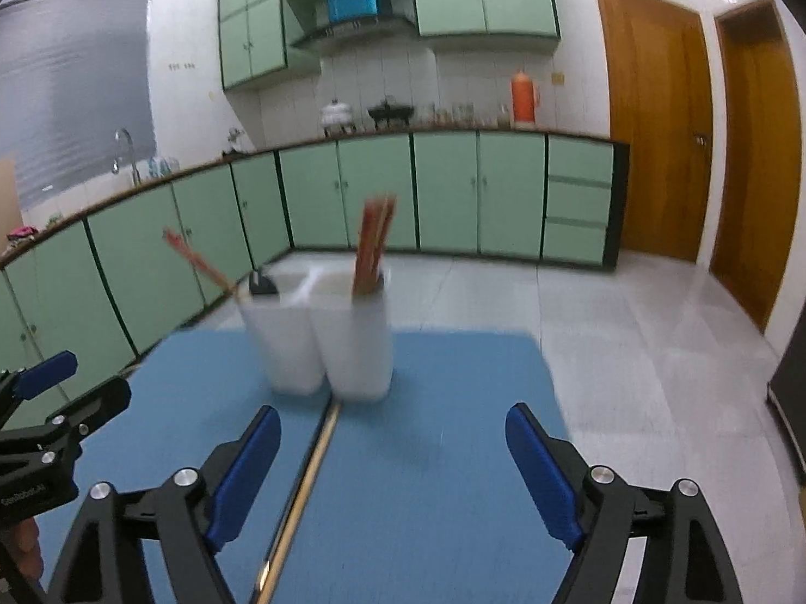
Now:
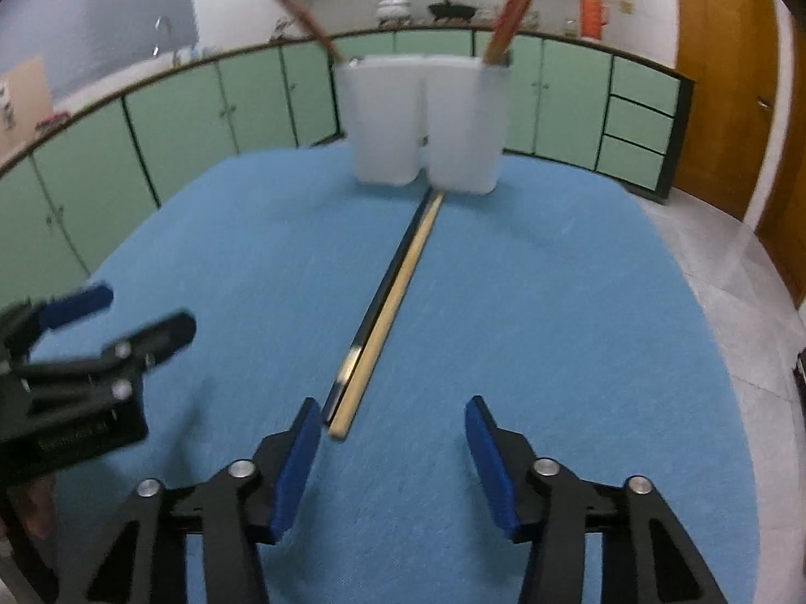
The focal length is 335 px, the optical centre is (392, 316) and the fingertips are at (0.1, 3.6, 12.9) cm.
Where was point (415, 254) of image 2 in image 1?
[308, 483]
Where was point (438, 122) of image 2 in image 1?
[328, 348]
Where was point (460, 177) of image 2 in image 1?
[355, 386]
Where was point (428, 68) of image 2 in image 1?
[312, 310]
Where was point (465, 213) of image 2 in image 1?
[357, 428]
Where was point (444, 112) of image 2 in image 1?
[330, 340]
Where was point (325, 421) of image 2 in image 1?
out of view
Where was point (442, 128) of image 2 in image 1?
[332, 352]
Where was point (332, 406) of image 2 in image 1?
[254, 602]
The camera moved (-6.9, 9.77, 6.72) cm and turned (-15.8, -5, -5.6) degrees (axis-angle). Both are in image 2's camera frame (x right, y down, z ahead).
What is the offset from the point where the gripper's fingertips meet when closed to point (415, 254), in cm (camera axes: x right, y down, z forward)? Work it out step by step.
In image 1: (308, 483)
Lens distortion: too large to triangulate
Depth by eye ≈ 20.8 cm
Right of the camera = (x − centre x) × depth ÷ focal length = (415 − 392) × 20.8 ÷ 335 = 1.4 cm
Down from the camera = (y − centre y) × depth ÷ focal length = (254 − 316) × 20.8 ÷ 335 = -3.8 cm
Offset = (right, down, depth) − fingertips = (1.4, -3.8, 20.8) − (0.1, 3.6, 12.9) = (1.3, -7.4, 7.9) cm
Between the fingers? no
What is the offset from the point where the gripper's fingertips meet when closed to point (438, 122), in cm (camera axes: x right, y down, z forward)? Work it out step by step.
In image 1: (328, 348)
Lens distortion: too large to triangulate
Depth by eye ≈ 23.6 cm
Right of the camera ≈ 3.7 cm
Down from the camera ≈ -15.7 cm
Offset = (right, down, depth) − fingertips = (3.7, -15.7, 23.6) − (0.1, 3.6, 12.9) = (3.6, -19.3, 10.7) cm
Between the fingers? no
